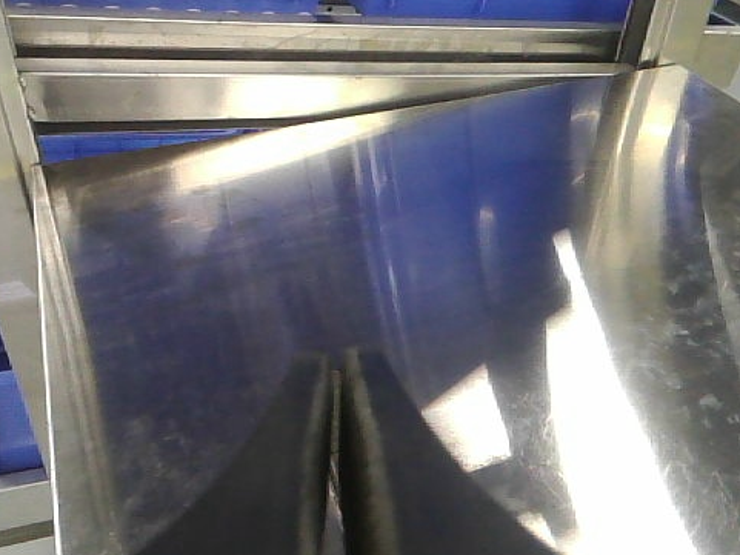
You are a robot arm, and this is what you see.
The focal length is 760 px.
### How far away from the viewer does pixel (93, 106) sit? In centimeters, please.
Around 56.5 centimeters.

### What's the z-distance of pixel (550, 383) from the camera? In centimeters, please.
Around 42.3 centimeters.

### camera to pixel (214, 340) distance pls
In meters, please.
Around 0.433 meters.

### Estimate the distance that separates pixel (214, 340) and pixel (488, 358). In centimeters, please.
Around 15.5 centimeters.

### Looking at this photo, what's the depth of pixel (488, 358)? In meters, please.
Around 0.433 meters.

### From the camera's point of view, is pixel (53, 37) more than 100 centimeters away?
No.

